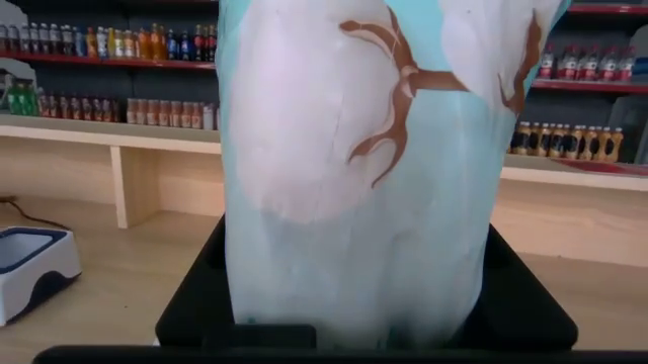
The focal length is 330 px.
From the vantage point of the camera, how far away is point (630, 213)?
51.3cm

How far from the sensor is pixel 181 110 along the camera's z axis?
2.02 metres

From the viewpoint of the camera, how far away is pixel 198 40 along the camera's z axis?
6.404ft

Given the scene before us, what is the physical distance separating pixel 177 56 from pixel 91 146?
1.60 meters

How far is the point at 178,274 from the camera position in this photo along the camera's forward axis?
45.3cm

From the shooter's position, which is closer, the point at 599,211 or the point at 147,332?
the point at 147,332

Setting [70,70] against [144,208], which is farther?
[70,70]

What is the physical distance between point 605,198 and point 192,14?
2160 millimetres

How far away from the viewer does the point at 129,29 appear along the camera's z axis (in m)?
2.01

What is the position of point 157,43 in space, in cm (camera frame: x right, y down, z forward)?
(-98.9, -84.0, 198.8)

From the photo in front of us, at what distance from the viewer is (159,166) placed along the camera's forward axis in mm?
624

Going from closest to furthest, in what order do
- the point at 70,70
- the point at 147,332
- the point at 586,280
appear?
the point at 147,332 → the point at 586,280 → the point at 70,70

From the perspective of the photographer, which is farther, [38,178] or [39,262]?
[38,178]

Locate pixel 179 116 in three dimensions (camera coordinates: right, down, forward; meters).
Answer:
(-0.869, -0.407, 2.026)

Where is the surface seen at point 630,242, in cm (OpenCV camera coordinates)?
(49.0, 9.3, 52.8)

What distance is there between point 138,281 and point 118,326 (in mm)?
82

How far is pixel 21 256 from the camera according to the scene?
384 millimetres

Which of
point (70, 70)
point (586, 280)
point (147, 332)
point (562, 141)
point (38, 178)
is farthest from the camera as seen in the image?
point (70, 70)

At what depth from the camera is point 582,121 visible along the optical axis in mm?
1759

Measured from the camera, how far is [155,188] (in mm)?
637

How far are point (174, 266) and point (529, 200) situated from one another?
549mm

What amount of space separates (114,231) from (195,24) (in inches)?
71.51

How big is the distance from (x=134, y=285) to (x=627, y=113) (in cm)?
228.7
